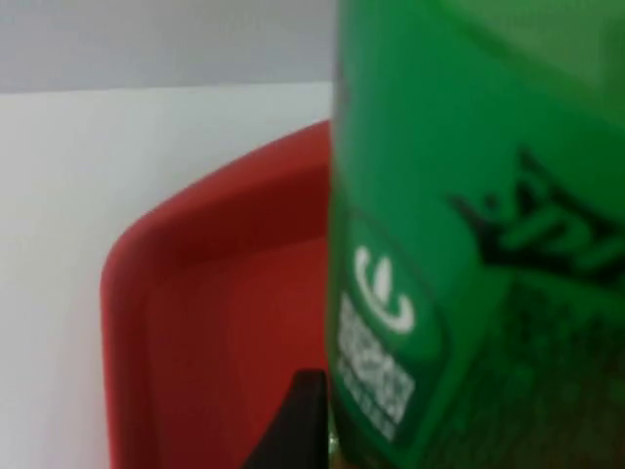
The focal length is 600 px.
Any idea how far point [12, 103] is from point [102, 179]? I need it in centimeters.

6.5

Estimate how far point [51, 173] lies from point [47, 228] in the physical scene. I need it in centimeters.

2.8

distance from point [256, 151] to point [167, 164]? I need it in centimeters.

4.8

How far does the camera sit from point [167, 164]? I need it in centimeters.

24.4

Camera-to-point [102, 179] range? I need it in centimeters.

23.9

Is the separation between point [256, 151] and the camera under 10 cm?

no

